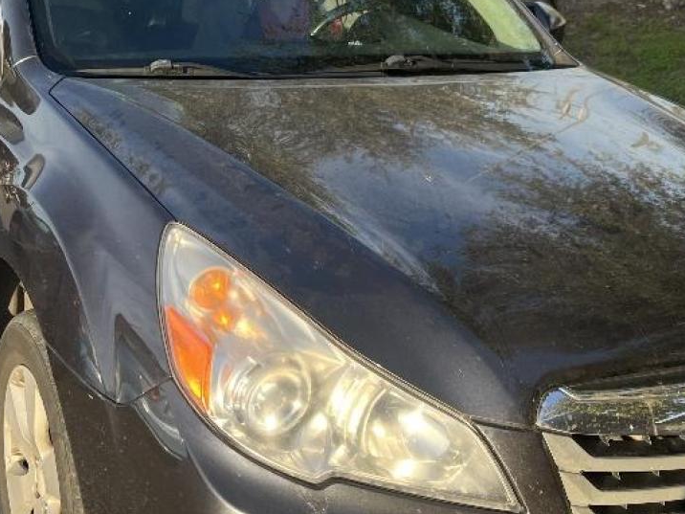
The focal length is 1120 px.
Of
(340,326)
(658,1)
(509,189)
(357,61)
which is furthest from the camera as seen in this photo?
(658,1)

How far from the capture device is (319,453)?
1895mm

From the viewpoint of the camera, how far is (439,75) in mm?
3244

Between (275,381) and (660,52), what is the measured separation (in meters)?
6.75

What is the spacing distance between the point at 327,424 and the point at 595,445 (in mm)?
460

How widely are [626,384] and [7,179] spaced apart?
1521 millimetres

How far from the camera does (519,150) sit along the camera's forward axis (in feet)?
8.83

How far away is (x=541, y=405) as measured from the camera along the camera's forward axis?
1921mm

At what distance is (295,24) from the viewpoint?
330 cm

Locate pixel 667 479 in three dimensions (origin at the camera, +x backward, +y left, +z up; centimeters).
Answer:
(-200, -56, -39)

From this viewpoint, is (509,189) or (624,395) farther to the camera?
(509,189)

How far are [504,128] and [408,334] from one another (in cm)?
103

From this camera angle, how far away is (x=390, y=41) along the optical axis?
3.38 meters

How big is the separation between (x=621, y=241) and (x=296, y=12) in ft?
4.66

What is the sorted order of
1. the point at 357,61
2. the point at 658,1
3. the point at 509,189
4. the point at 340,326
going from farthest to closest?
the point at 658,1 > the point at 357,61 > the point at 509,189 > the point at 340,326

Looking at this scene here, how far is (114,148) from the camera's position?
242cm

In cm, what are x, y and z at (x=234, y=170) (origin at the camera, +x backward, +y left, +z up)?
(-233, 22, 18)

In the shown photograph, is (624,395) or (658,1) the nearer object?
(624,395)

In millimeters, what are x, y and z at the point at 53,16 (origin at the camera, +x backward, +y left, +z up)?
(-2974, 776, 644)

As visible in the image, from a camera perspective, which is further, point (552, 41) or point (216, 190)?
point (552, 41)

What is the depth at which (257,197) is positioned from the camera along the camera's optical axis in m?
2.23

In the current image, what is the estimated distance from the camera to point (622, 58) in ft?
26.4

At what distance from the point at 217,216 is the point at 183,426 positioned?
427 mm
